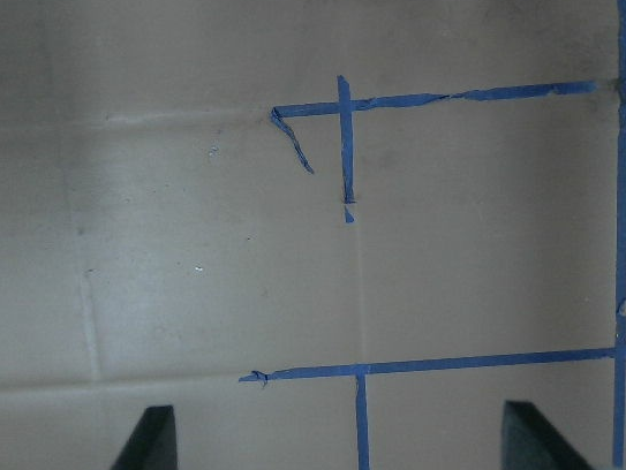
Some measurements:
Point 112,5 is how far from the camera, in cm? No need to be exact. About 45cm
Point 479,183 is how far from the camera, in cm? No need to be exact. About 48cm
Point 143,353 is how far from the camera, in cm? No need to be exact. About 50cm
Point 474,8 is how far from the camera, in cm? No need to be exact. About 45cm
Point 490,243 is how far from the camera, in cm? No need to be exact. About 49cm
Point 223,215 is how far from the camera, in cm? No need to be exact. About 48cm
